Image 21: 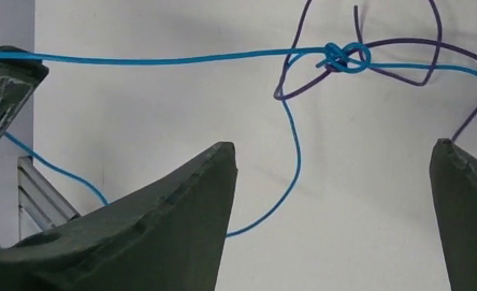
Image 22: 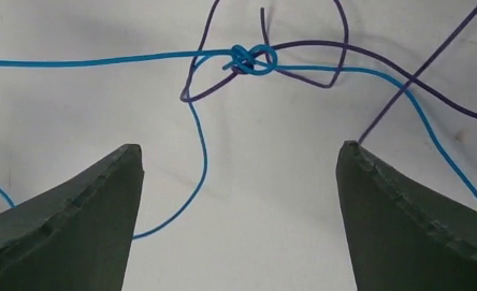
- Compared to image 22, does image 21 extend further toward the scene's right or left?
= left
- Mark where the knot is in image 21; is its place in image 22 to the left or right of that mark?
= left
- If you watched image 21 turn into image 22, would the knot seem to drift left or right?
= left
